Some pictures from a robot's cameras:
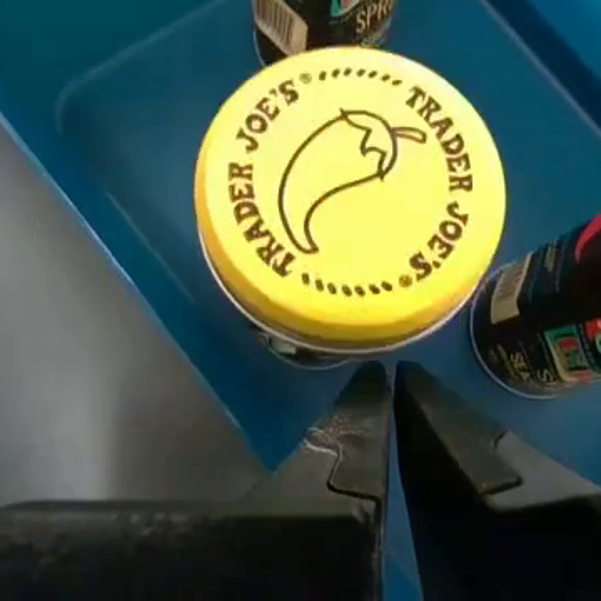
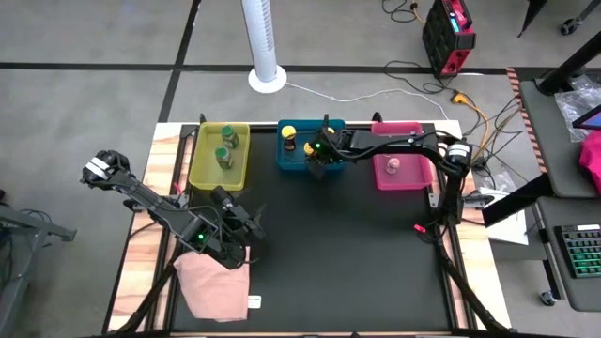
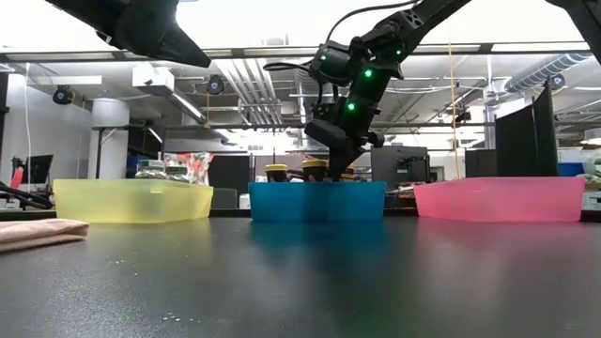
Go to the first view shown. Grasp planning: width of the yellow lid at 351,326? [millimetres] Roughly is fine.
48
